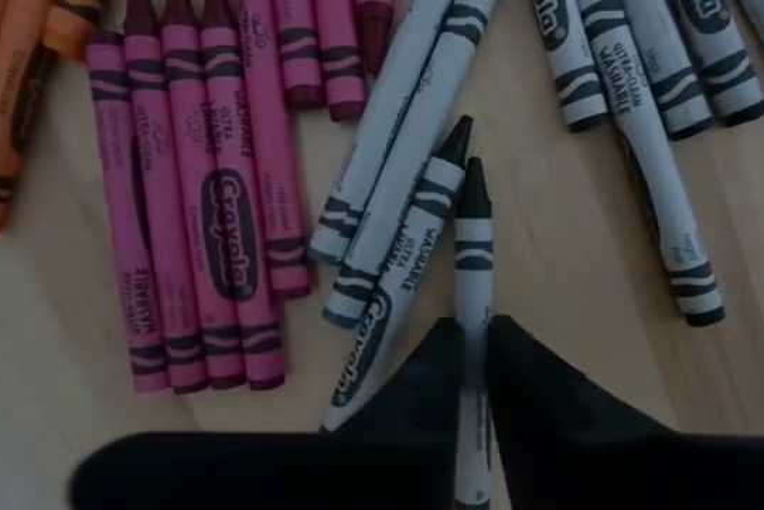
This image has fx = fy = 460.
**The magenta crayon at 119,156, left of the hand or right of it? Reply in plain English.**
Confirmed: left.

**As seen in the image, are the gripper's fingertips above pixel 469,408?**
Yes.

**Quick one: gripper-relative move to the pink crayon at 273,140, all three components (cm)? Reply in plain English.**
Shift 4.4 cm to the left, 4.4 cm up and 0.8 cm forward.

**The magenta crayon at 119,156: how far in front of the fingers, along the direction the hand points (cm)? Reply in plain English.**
0.6 cm more.

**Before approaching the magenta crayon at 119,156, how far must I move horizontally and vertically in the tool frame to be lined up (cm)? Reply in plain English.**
In gripper coordinates, pointing the fingers straight at the magenta crayon at 119,156 calls for a shift of 7.8 cm to the left and 4.1 cm up.

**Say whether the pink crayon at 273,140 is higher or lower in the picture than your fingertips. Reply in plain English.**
In the picture, the pink crayon at 273,140 appears higher than the fingertips.

